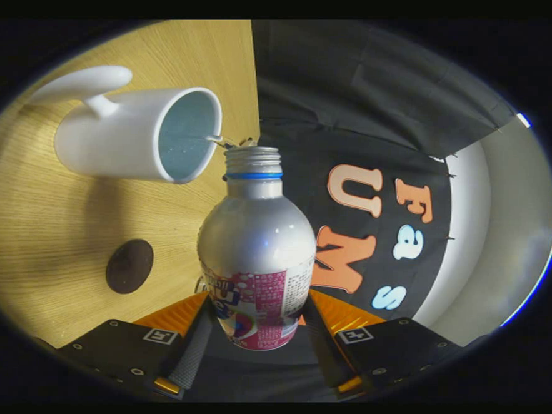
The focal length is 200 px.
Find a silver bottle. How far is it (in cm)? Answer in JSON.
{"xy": [255, 236], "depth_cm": 8.8}
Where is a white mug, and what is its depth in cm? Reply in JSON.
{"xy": [129, 136], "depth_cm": 6.8}
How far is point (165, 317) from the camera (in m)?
0.095
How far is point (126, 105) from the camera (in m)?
0.067
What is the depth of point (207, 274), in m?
0.102
